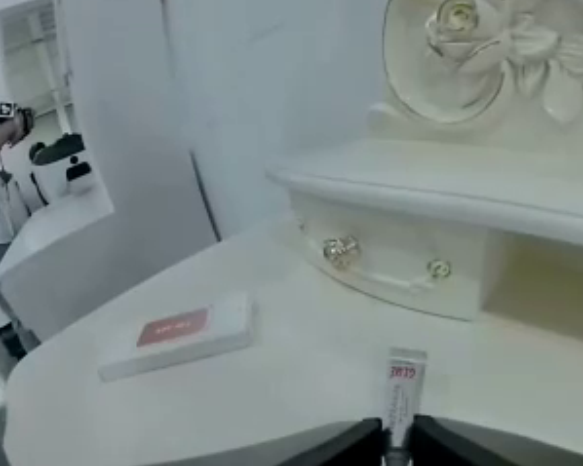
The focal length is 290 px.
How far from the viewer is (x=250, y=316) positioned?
8.23 inches

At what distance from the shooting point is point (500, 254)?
0.15m

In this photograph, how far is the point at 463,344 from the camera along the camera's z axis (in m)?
0.14

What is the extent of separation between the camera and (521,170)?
0.455ft

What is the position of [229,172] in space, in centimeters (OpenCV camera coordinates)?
(-14.9, -14.1, 73.2)

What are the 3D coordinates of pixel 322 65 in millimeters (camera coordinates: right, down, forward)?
(29, -220, 373)

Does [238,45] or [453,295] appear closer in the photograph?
[453,295]

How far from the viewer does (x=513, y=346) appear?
0.13m

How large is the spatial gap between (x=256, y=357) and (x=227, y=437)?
5.4cm

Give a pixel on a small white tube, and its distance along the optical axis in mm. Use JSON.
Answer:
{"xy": [406, 381], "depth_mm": 107}

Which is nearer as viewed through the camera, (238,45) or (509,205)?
(509,205)

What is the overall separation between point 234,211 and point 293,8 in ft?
1.66

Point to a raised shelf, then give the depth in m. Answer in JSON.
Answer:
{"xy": [566, 221], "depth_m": 0.083}

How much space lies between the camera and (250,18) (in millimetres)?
466

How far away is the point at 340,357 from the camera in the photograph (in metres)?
0.17

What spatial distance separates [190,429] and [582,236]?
0.21m

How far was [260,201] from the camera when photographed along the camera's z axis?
657mm

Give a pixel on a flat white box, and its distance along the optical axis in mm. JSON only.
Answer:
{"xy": [180, 330], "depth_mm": 210}

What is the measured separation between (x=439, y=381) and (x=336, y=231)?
0.12 meters

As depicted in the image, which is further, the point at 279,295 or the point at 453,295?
the point at 279,295
